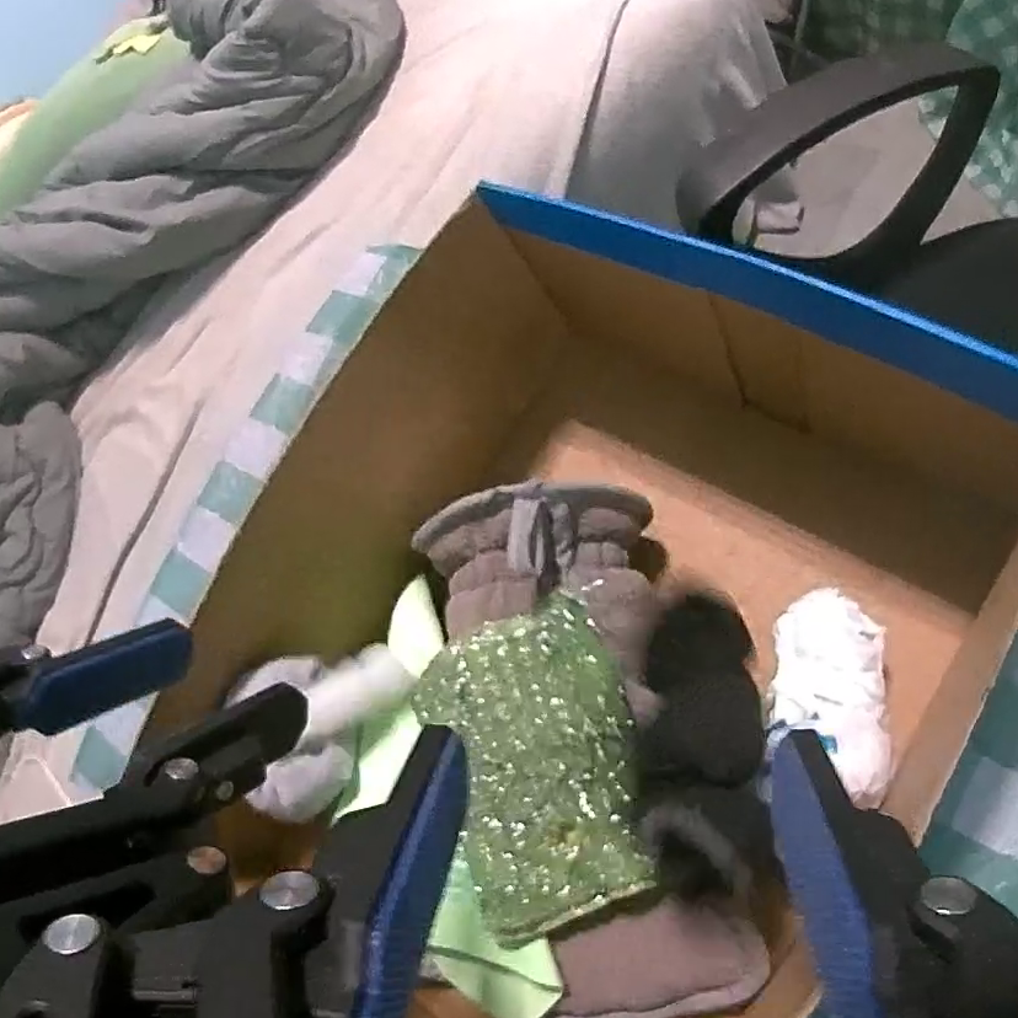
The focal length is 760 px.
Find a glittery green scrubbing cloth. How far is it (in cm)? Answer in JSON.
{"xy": [534, 698], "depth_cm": 24.7}
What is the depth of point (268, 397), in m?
0.402
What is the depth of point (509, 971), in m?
0.247
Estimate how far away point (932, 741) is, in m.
0.200
